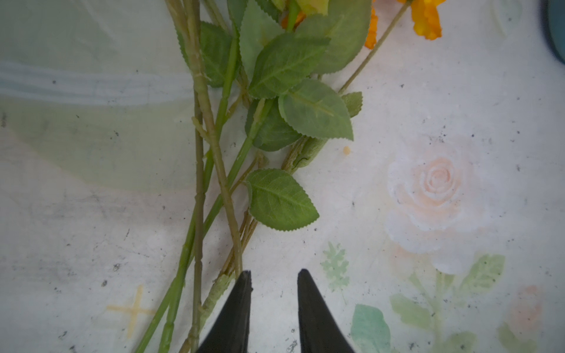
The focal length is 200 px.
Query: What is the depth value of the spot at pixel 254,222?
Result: 13.2 cm
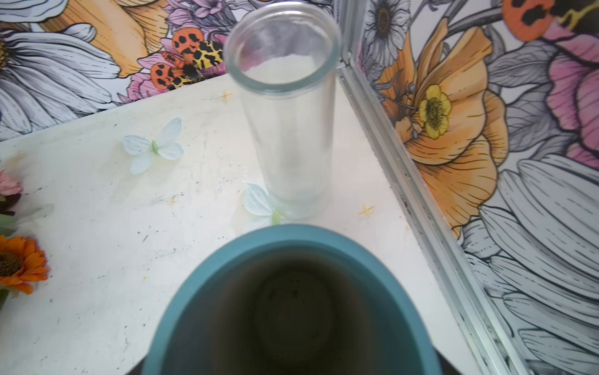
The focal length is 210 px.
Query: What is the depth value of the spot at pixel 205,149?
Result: 34.3 cm
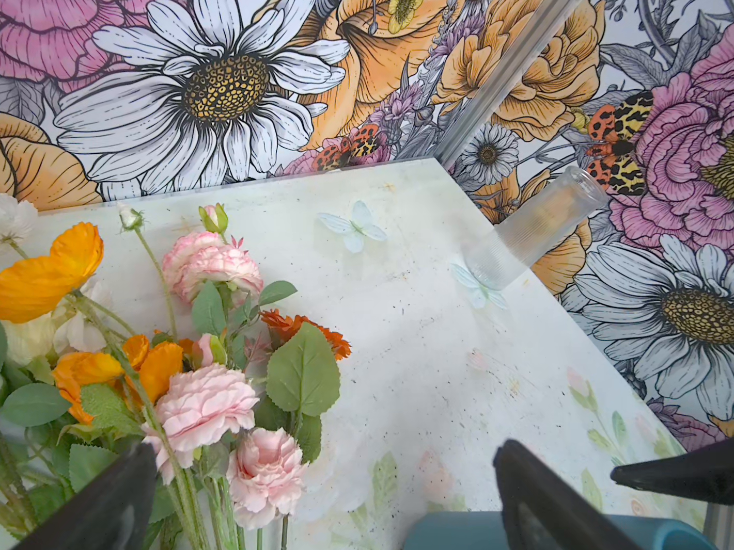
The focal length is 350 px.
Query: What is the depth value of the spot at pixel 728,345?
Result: 63.1 cm
